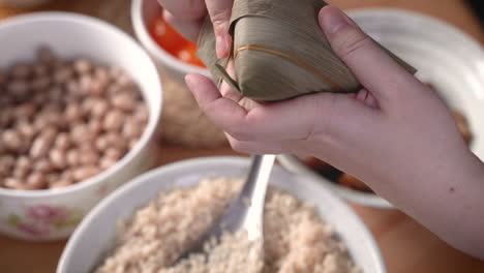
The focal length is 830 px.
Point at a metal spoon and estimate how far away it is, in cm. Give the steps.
Pixel: (242, 207)
Endpoints: (176, 263), (274, 155)
Size in pixels = sqrt((274 - 176)^2 + (263 - 155)^2) = 146 px
True size ≈ 8.3 cm
Distance = focal length * true size / size in pixels = 830 * 8.3 / 146 = 47.2 cm
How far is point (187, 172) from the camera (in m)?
0.494
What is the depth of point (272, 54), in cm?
35.2
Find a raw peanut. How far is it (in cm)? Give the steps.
Pixel: (42, 143)
Endpoints: (32, 157), (53, 128)
Size in pixels = sqrt((53 - 32)^2 + (157 - 128)^2) = 36 px
True size ≈ 2.3 cm
Distance = focal length * true size / size in pixels = 830 * 2.3 / 36 = 53.0 cm
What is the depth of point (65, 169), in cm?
52.8
